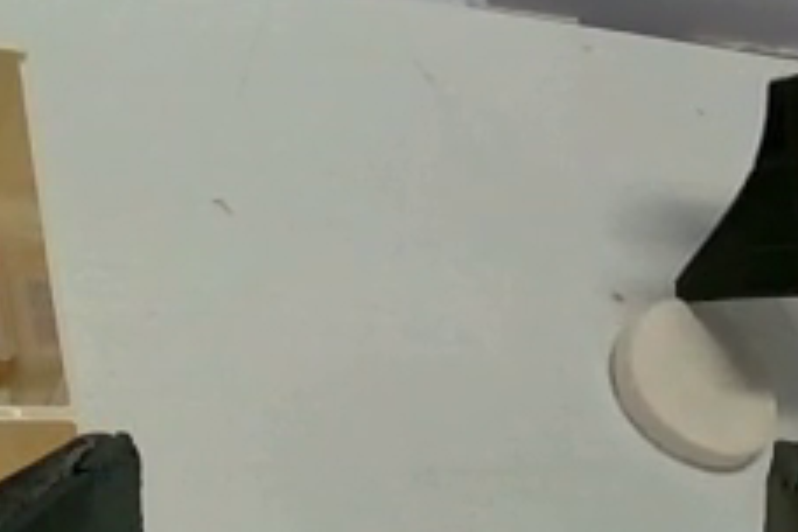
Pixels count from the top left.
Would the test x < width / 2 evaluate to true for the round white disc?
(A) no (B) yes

(A)

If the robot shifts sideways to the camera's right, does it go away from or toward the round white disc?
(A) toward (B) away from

(A)

